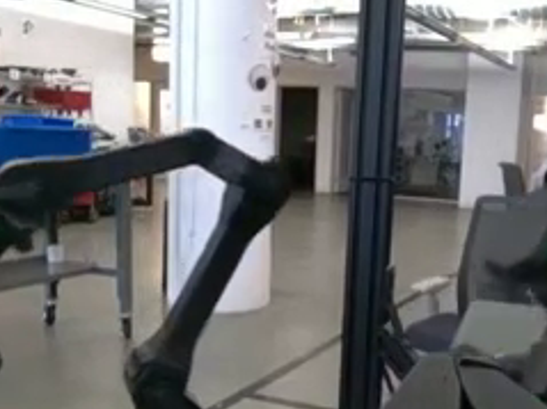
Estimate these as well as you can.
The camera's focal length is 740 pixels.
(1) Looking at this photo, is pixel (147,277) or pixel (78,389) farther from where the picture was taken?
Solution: Pixel (147,277), it's more distant.
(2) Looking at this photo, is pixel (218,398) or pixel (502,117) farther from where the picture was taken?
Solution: Pixel (502,117), it's more distant.
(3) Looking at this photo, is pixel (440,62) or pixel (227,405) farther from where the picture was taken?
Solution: Pixel (440,62), it's more distant.
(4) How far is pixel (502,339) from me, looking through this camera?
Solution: About 1.26 meters.
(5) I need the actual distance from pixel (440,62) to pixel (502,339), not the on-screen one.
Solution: Just about 4.20 meters.
